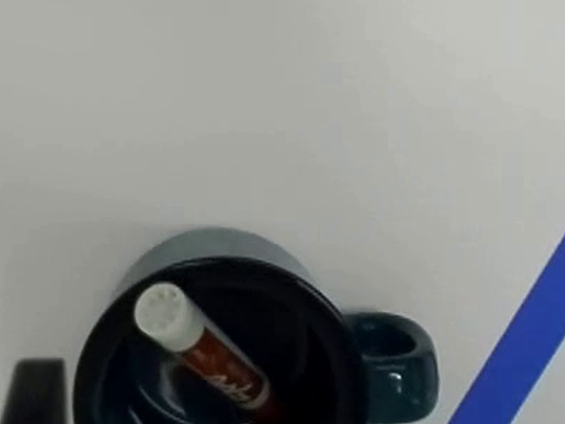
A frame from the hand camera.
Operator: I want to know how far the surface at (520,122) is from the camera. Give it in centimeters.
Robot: Somewhere near 45.0 cm.
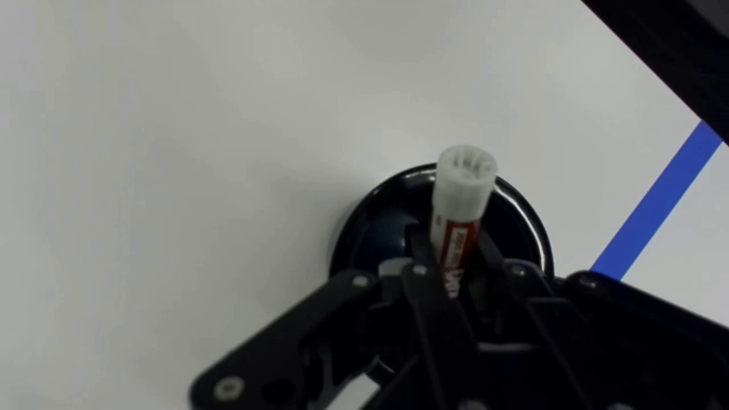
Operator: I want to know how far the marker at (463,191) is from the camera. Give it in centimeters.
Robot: Somewhere near 13.0 cm.
